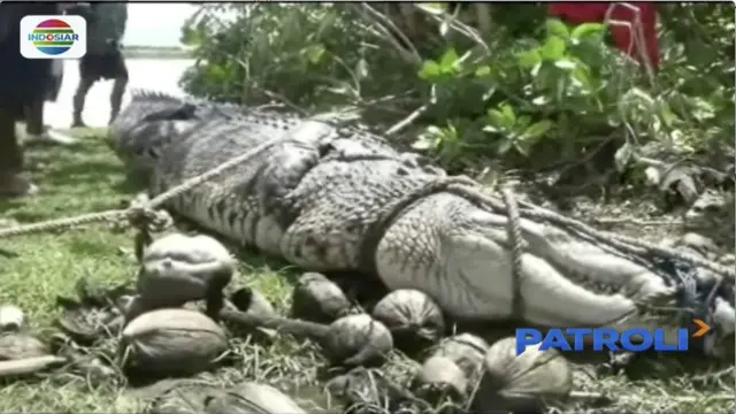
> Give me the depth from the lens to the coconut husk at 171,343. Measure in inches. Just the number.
145.7
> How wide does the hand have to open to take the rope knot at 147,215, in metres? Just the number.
0.084
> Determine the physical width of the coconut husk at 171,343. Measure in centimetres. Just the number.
14.8
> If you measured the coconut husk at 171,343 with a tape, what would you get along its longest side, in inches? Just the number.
9.6
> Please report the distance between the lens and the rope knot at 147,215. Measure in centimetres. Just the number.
386.4
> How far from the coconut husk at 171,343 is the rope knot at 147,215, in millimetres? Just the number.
342
